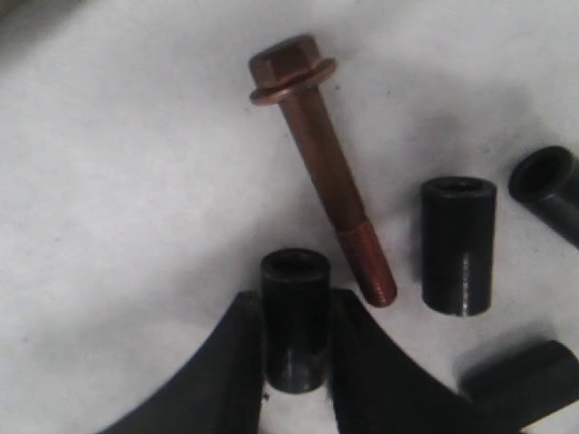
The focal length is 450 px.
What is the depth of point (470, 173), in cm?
12.1
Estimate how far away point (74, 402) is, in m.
0.122
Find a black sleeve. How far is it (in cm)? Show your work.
Position in the image: (294, 348)
Endpoints: (295, 248), (295, 393)
Size in pixels = 393 − 248 = 145 px
Real size ≈ 3.5 cm
Distance from the camera = focal length × real size / size in pixels = 450 × 3.5 / 145 = 10.9 cm
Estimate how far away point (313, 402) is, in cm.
13.7
